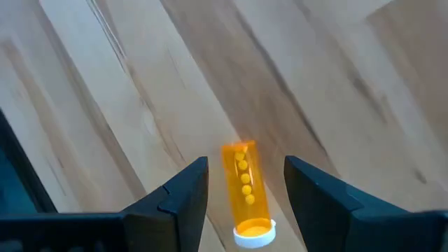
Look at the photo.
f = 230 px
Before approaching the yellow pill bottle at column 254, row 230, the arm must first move 0.2 inches right and 2.4 inches down.
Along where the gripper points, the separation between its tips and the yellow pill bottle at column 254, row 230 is 0.8 inches.
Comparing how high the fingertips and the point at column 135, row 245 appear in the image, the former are higher.
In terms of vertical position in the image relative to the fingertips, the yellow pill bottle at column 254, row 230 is further down.
